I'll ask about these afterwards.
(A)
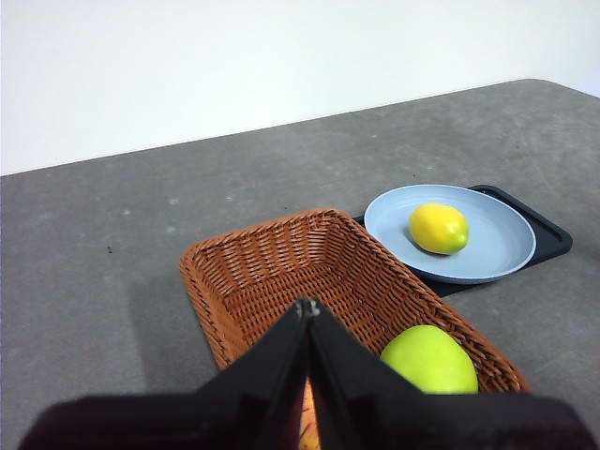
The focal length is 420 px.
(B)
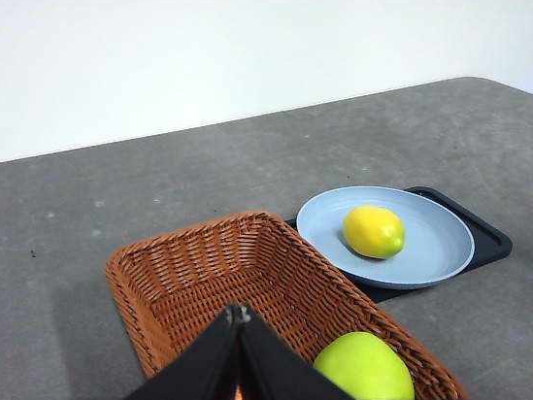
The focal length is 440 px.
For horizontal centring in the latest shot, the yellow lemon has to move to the left.
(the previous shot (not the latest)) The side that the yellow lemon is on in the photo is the right.
